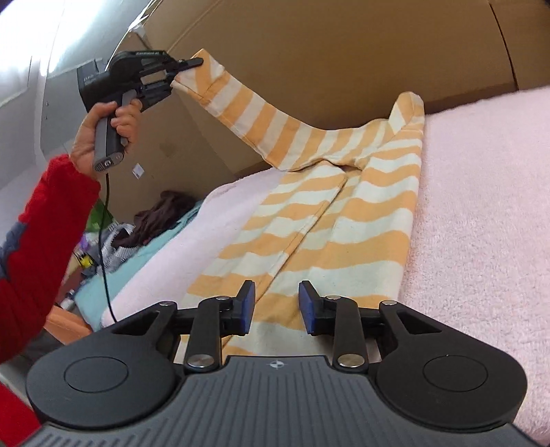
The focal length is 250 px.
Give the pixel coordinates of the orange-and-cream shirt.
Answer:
(344, 233)

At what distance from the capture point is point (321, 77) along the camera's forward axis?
415 mm

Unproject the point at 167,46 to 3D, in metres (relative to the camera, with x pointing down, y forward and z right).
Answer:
(-0.421, 0.470, -0.263)

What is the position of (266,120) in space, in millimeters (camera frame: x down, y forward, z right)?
(-153, 369, -16)

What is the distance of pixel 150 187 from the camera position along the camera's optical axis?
35.20 inches

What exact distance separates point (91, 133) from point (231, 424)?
1.134 feet

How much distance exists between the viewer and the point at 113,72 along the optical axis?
9.46 inches

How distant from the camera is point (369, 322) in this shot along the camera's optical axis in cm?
8.3

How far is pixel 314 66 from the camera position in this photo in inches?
15.94

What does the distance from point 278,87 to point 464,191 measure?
0.42 m

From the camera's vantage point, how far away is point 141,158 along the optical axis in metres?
0.80

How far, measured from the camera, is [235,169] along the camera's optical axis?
64.8cm

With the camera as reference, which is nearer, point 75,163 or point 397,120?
point 75,163

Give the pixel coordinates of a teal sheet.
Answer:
(99,287)

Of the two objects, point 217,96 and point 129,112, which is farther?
point 217,96

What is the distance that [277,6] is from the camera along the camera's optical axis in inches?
13.40

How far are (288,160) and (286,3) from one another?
0.30 meters

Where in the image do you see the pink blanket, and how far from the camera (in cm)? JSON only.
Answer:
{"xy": [481, 240], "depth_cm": 10.5}

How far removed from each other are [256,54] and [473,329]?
0.52m

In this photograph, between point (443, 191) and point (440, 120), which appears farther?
point (440, 120)
